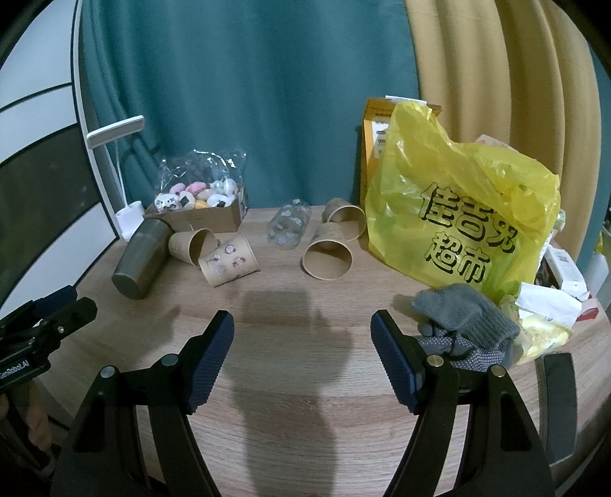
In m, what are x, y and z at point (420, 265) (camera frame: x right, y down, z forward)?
(0.179, 0.022, 0.326)

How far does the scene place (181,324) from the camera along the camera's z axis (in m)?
0.30

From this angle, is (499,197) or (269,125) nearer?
(499,197)

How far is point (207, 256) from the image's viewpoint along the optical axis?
34.6 cm

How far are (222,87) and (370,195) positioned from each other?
15.86 inches

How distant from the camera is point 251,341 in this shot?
28.0cm

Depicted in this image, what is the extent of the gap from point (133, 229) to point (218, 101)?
1.359ft

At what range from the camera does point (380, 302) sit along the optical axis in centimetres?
31.4

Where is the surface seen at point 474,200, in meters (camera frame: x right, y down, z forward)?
(0.246, -0.073, 0.266)

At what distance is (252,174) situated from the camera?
0.56m

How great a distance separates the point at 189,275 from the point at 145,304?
0.10 metres

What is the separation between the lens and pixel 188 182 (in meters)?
0.50

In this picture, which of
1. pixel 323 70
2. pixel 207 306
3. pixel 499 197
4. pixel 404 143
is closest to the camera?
pixel 499 197

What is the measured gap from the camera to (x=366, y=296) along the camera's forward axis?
0.33 metres

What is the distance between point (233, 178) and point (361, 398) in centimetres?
51.2

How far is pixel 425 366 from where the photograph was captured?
69mm

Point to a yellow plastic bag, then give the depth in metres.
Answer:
(462,218), 0.280 metres

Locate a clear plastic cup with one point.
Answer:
[288, 224]
